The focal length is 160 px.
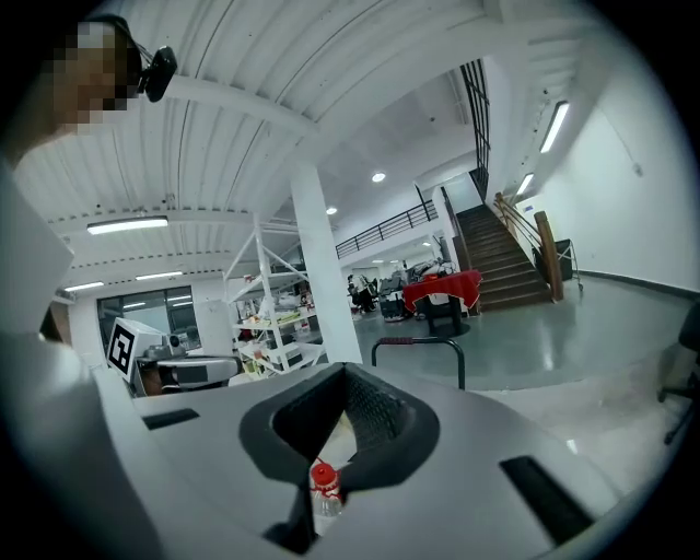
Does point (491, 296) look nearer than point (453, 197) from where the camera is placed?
Yes

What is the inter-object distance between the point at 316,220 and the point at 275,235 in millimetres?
436

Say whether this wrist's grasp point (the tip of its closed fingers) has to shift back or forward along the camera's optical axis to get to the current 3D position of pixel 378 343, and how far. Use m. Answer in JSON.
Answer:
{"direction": "forward", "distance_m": 0.805}

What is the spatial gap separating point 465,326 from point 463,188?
7207 millimetres

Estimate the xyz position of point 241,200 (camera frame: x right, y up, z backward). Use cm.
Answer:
(-165.1, 131.1, -216.9)

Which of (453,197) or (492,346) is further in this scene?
(453,197)

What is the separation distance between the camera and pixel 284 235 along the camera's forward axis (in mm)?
1579

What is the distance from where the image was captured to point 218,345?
173.13 inches

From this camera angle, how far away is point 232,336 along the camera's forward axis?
15.864ft

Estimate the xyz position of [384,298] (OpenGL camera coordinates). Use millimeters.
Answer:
(819, -300, -3525)

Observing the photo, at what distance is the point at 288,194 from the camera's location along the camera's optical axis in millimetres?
2035

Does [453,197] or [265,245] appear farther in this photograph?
[453,197]

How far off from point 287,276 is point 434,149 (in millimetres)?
6380

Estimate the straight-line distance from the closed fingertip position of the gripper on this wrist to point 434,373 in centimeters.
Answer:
162.7

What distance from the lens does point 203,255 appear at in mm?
3379

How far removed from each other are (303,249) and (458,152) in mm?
6936

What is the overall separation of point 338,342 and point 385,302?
87.96 inches

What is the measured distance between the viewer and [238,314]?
515.1cm

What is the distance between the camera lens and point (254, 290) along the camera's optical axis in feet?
5.620

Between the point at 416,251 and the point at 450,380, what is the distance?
23.687ft

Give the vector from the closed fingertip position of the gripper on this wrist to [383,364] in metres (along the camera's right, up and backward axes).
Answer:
(0.434, -0.885, -1.684)

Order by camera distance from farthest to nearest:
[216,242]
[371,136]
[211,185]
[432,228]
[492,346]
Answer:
[432,228]
[371,136]
[216,242]
[211,185]
[492,346]

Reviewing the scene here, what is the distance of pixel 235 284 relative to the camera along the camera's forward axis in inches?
205.70

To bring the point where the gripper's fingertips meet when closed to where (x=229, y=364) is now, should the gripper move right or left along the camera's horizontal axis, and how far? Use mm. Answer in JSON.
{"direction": "left", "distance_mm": 134}

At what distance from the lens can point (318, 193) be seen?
5.373ft

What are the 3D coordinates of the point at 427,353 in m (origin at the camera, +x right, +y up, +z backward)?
(0.926, -0.801, -1.712)

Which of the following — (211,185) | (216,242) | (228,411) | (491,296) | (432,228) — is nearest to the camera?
(228,411)
